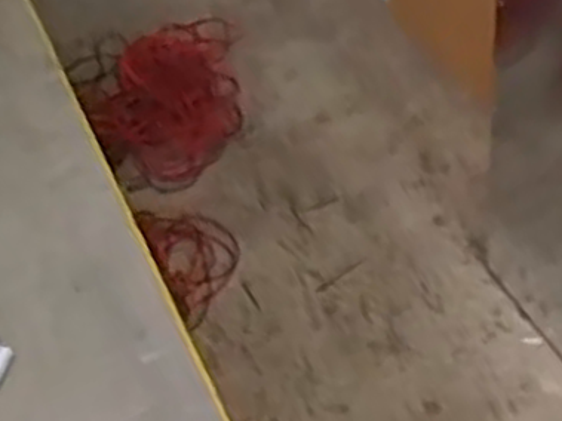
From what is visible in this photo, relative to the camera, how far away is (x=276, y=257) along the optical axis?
1692mm

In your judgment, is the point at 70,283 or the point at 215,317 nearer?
the point at 70,283

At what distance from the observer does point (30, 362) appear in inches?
23.92

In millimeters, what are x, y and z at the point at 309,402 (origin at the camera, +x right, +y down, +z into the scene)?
(38, 260, 1494)

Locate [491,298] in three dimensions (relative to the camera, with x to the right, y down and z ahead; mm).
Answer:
(307, 128, 1603)

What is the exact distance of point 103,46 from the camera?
2.160m

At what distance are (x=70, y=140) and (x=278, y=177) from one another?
3.569 ft

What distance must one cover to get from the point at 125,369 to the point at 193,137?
4.281 ft

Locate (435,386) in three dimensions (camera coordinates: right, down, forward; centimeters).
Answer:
(20.9, 23.8, 149.3)

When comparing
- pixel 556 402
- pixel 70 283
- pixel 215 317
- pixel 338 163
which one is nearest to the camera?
pixel 70 283

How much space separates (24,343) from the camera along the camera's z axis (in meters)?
0.621

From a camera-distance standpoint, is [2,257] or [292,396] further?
[292,396]

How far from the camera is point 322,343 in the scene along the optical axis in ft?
5.074

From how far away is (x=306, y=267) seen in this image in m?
1.666

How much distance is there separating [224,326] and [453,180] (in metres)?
0.456

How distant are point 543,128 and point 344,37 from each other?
539mm

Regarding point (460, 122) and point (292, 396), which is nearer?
point (292, 396)

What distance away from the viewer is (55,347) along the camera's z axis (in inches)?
24.29

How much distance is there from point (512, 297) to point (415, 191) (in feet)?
0.873

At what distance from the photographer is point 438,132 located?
188.2 centimetres

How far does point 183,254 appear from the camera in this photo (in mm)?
1717

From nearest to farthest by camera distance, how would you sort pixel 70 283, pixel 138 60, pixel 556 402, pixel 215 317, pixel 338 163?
pixel 70 283, pixel 556 402, pixel 215 317, pixel 338 163, pixel 138 60

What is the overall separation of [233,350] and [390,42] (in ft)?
2.611
